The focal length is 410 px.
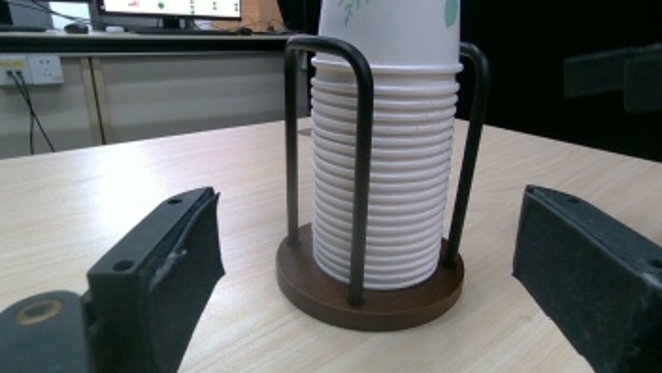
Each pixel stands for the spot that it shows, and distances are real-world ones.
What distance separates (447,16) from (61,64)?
59.57 inches

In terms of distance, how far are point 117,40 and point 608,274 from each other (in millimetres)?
1599

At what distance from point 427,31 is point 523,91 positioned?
693 mm

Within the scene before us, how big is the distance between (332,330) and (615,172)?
390 millimetres

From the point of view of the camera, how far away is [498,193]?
36.7 centimetres

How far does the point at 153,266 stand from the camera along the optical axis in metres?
0.06

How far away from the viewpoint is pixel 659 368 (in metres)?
0.06

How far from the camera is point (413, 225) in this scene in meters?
0.20

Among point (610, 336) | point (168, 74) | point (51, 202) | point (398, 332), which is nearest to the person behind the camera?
point (610, 336)

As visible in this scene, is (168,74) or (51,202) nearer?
(51,202)

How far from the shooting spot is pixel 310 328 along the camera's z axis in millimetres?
196

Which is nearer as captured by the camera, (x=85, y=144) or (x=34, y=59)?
(x=34, y=59)

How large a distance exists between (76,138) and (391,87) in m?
1.54

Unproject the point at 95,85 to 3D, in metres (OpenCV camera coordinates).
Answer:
(-0.815, -0.348, 1.400)

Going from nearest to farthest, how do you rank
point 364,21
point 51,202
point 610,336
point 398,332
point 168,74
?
point 610,336 → point 364,21 → point 398,332 → point 51,202 → point 168,74

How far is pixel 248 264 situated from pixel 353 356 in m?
0.09

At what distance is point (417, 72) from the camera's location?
17.4 cm

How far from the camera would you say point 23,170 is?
0.38 m

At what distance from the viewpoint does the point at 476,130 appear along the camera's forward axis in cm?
20.0

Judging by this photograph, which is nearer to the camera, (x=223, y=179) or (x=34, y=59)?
(x=223, y=179)

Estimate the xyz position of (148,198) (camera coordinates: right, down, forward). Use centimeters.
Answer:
(-15.0, 1.0, 33.3)

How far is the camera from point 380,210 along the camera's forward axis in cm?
19.2

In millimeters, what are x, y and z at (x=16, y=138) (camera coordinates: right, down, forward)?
(-1003, -153, 1286)
